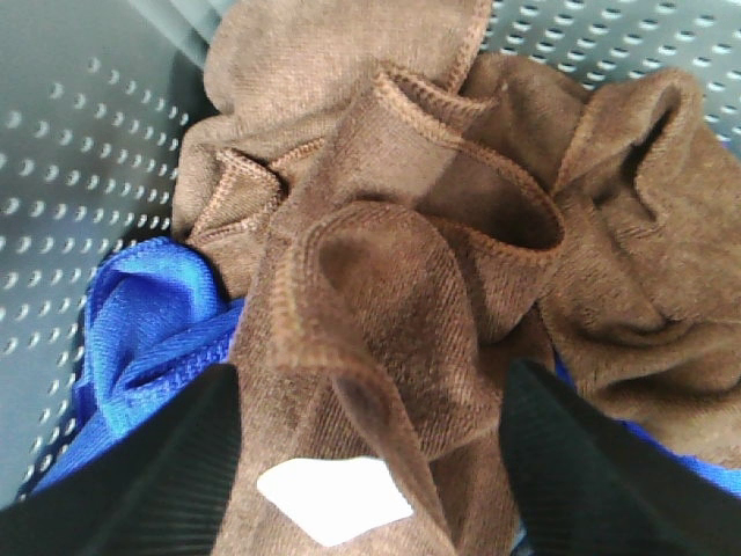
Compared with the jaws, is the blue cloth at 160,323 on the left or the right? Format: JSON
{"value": "left"}
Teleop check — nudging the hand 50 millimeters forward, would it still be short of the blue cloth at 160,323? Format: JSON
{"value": true}
